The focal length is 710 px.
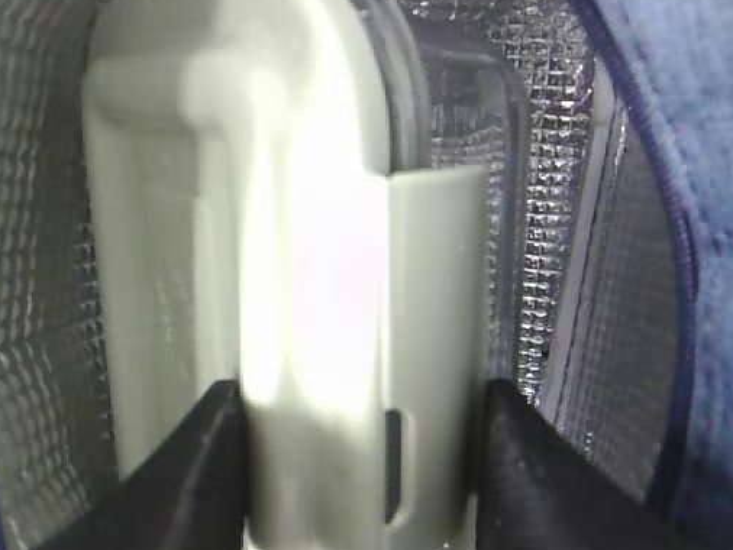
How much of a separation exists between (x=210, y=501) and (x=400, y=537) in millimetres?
25

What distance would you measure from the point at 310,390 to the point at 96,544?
0.030m

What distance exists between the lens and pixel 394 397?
8.8 centimetres

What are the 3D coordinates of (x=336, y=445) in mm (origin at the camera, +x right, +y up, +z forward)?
(-4, -22, 90)

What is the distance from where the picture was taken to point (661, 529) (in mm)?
75

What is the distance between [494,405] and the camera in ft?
0.343

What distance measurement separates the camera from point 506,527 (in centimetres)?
9.4

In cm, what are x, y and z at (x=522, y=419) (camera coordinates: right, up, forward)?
(2.2, -2.0, 10.0)

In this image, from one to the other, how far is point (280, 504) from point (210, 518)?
0.012 meters

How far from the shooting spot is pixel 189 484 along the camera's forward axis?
8.4cm

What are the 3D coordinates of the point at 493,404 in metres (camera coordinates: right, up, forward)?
(0.019, -0.019, 0.105)

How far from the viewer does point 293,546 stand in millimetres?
97

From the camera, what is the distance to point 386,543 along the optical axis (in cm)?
9.2

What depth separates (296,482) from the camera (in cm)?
9.4

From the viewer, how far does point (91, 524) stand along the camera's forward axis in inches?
3.01

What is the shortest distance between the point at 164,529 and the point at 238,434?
0.089 feet

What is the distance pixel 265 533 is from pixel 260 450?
0.012 meters
